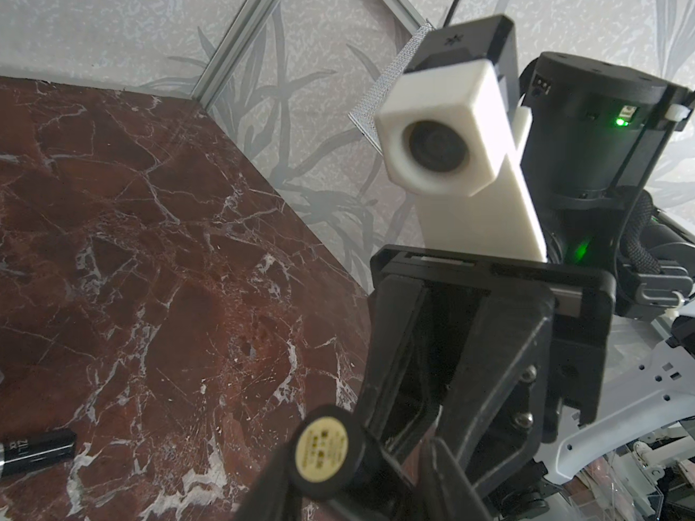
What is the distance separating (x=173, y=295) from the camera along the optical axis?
1.302 ft

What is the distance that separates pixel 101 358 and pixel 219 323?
0.125 meters

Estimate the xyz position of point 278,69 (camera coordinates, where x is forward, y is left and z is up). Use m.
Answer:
(0.722, 0.137, 0.361)

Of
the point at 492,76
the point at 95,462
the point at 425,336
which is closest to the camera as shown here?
the point at 492,76

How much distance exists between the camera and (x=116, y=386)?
303mm

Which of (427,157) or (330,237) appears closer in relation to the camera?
(427,157)

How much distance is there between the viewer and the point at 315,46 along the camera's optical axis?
68.8 centimetres

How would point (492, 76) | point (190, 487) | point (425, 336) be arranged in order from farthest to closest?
point (190, 487) > point (425, 336) > point (492, 76)

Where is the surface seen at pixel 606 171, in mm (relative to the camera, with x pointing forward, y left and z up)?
(165, -124, 40)

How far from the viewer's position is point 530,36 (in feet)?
1.931

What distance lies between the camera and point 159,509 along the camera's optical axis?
0.272 meters

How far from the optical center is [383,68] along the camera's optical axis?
0.666 m

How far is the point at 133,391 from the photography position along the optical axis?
0.309m

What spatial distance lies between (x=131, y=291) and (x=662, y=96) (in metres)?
0.422

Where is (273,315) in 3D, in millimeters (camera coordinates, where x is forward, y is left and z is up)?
(492, 99, -70)

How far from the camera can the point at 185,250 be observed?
44.9 centimetres

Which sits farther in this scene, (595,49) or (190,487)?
(595,49)

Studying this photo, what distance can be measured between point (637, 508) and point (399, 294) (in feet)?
3.906

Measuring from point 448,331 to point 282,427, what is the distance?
0.982 feet

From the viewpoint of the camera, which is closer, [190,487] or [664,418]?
[190,487]

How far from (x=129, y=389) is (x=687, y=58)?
855 millimetres

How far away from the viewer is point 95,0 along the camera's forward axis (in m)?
0.477

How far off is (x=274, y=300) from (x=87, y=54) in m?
0.428
